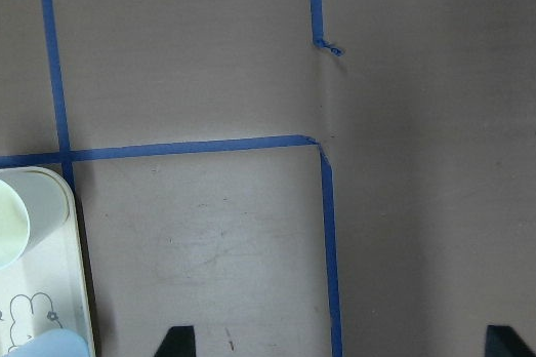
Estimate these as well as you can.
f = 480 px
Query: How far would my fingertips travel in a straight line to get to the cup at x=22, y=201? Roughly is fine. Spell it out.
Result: Thirty-one centimetres.
